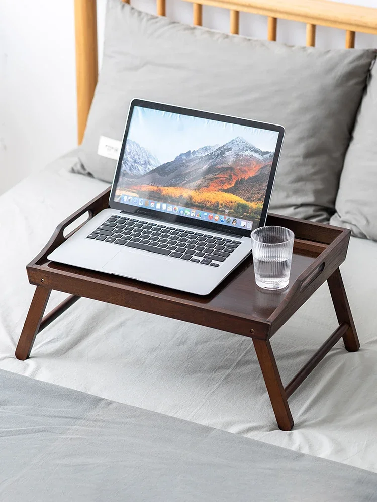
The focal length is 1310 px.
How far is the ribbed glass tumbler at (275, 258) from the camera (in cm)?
231.1
